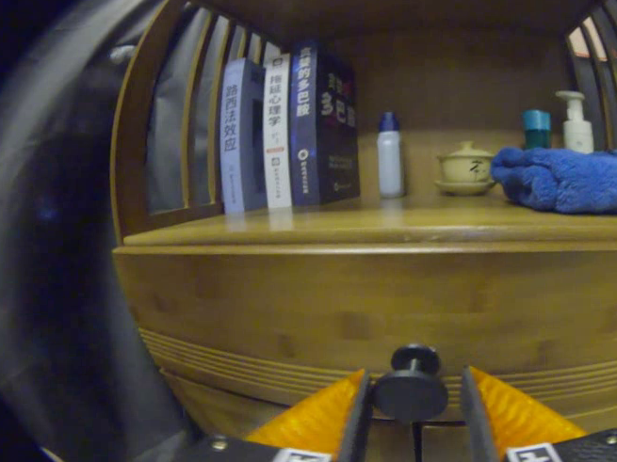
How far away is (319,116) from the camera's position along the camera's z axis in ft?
1.209

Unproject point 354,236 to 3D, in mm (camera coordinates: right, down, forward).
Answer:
(24, 3, 161)

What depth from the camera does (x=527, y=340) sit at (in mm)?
118

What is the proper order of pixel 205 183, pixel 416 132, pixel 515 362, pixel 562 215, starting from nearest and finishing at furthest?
pixel 515 362 → pixel 562 215 → pixel 205 183 → pixel 416 132

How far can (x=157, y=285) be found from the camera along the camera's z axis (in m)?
0.226

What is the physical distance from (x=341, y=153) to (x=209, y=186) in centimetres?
19.1

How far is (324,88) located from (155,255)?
0.308m

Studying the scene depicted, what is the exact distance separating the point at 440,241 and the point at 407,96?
421 millimetres

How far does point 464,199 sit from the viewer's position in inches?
11.90

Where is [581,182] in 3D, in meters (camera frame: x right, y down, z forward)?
(0.168, -0.043, 0.138)

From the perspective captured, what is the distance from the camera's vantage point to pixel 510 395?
86 mm

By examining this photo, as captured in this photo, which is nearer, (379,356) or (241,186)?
(379,356)

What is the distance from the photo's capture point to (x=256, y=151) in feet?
1.331

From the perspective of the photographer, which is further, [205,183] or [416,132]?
[416,132]

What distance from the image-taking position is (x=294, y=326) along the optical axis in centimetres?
17.3

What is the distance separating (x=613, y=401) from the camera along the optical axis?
9.2 cm

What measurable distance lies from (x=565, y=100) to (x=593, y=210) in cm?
30.4

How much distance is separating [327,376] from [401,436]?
7.0 centimetres

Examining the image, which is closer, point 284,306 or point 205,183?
point 284,306

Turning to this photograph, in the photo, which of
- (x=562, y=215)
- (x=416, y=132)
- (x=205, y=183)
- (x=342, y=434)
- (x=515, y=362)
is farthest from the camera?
(x=416, y=132)

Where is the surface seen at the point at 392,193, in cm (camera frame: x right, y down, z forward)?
(10.8, -5.8, 39.6)

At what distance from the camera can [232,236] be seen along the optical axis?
0.198 meters

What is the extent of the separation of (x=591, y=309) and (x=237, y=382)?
24.2 centimetres
